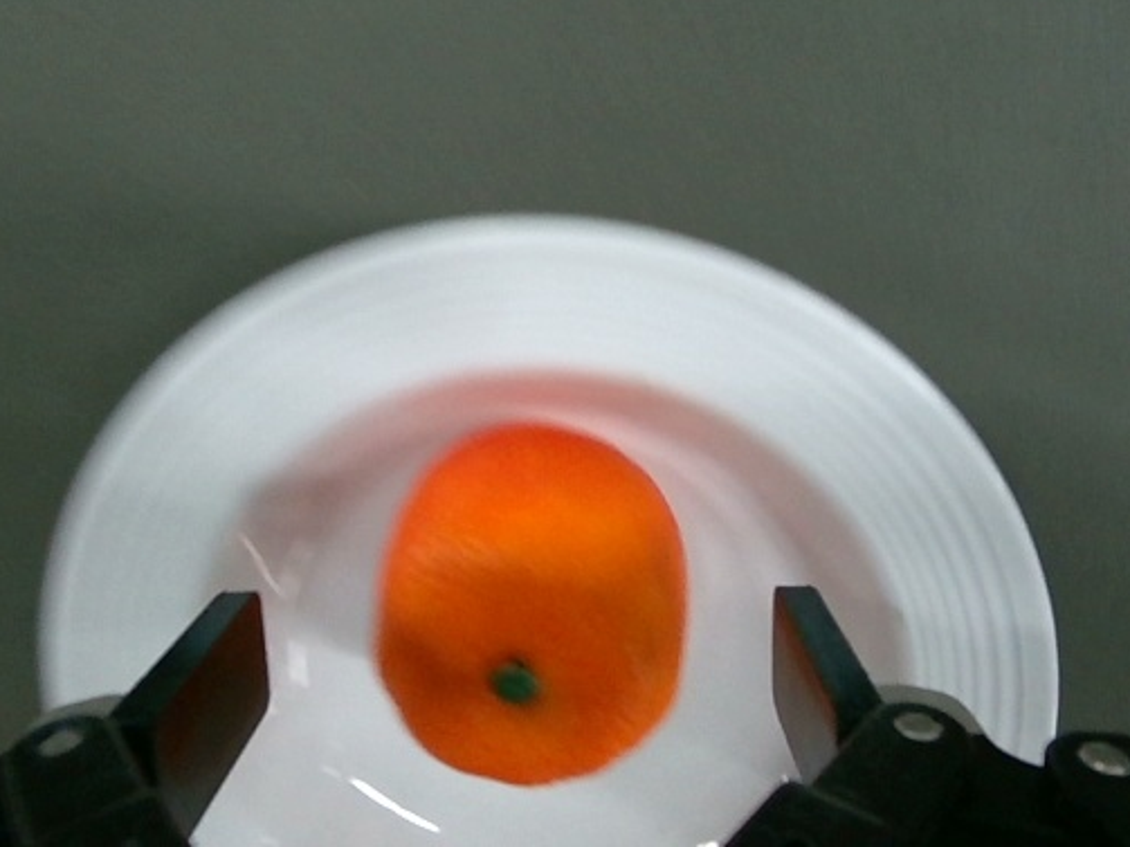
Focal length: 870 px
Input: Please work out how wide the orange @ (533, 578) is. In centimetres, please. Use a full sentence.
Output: To grasp the orange @ (533, 578), the gripper must open about 5.9 centimetres.
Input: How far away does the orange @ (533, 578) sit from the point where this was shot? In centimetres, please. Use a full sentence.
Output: From the lens, the orange @ (533, 578) is about 15.4 centimetres away.
